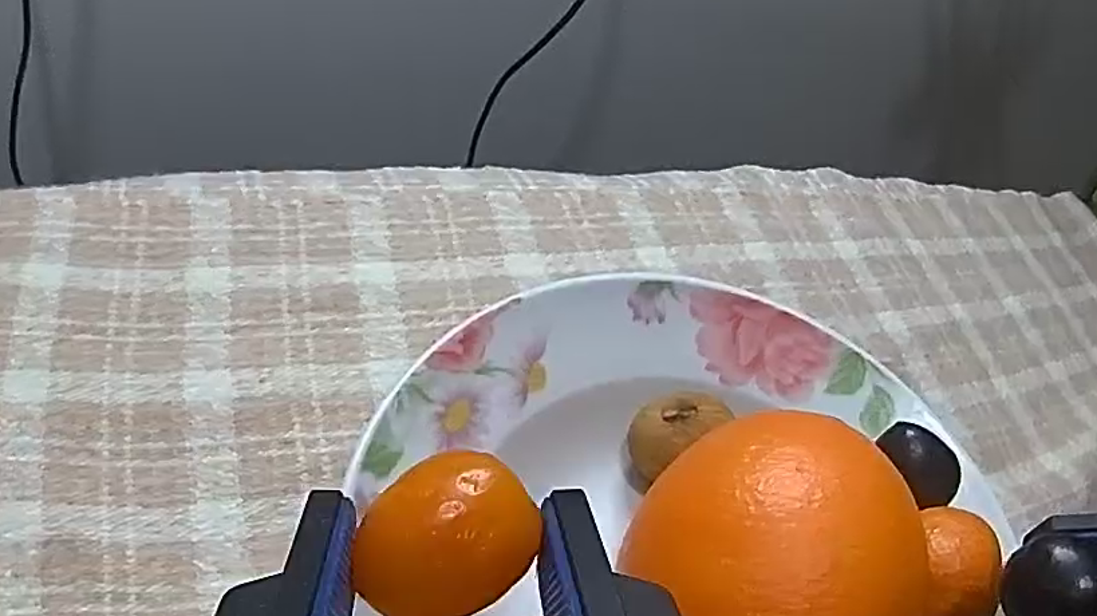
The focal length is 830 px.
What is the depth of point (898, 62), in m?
0.504
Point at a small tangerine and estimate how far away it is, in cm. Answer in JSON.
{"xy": [448, 536], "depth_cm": 10.8}
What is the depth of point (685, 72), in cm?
47.5
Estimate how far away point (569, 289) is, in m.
0.207
